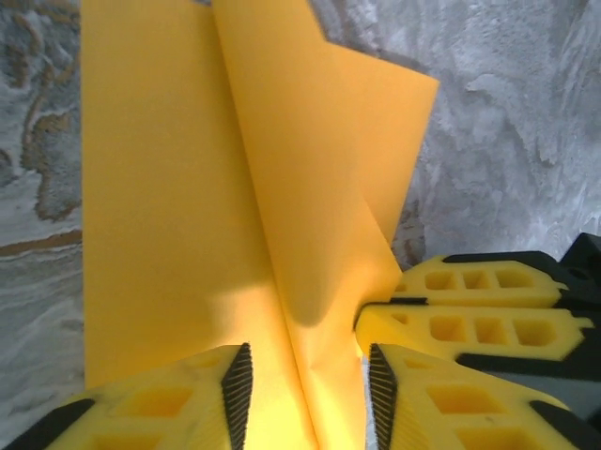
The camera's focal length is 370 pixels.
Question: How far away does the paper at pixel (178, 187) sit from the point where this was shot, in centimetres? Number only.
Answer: 7.8

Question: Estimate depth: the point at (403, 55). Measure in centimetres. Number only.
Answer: 10.7

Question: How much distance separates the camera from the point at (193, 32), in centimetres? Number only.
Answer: 7.0

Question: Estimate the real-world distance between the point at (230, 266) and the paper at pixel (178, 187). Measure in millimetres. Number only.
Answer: 25

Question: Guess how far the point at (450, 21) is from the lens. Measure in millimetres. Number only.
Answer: 115

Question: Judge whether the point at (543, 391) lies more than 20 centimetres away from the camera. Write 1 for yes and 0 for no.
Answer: 0

